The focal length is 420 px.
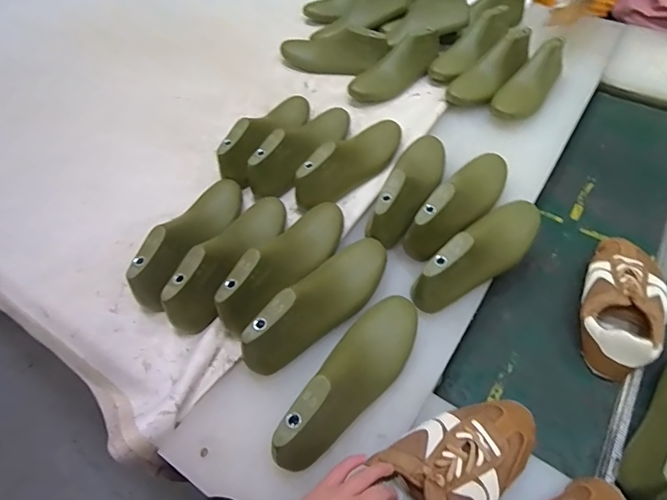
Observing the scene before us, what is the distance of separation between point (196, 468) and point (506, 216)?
54.7 centimetres

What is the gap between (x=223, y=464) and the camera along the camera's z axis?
1.663 ft

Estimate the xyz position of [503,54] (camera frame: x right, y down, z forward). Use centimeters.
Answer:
(35.1, -40.3, 87.3)

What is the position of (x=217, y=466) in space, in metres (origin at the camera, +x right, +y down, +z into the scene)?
(-0.139, 0.258, 0.505)

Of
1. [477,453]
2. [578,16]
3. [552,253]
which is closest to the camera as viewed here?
[477,453]

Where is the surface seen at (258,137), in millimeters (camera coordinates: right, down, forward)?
(-135, -201, 761)

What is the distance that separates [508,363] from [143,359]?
0.511m

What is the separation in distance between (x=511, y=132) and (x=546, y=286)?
0.321 m

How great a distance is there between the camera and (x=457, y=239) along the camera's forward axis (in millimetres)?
569

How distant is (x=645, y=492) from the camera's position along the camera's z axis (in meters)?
0.460

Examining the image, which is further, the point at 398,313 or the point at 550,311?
the point at 550,311

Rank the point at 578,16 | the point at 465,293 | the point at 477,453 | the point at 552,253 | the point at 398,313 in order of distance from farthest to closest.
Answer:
1. the point at 578,16
2. the point at 552,253
3. the point at 465,293
4. the point at 398,313
5. the point at 477,453

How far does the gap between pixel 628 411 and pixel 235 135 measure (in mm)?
716

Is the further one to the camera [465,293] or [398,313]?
[465,293]

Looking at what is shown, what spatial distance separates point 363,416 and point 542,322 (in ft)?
1.042

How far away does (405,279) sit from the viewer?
2.159ft

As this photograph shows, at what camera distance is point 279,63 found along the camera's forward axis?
1.010 m

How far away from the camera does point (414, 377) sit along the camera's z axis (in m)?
0.541

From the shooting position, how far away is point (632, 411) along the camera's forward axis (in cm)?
56.1

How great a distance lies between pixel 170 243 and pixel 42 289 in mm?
221

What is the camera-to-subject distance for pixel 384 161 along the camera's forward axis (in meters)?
0.762

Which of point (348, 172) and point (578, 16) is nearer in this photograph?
point (348, 172)

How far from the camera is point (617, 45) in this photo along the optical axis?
1007 millimetres
